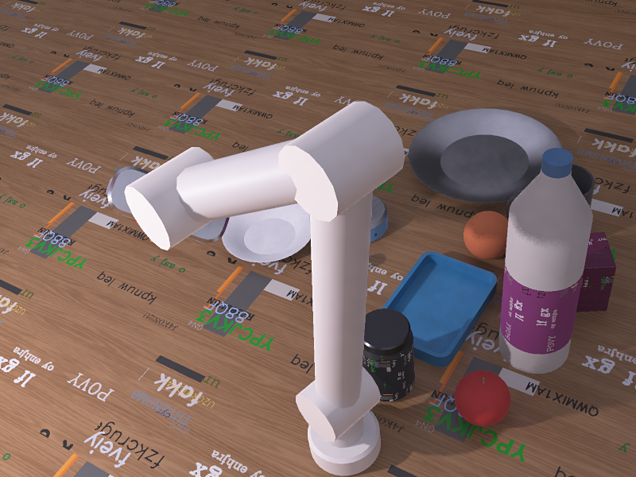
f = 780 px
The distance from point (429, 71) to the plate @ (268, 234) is 0.52m.
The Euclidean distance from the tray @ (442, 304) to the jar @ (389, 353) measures 0.19m.
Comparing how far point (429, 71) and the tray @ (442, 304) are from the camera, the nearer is the tray @ (442, 304).
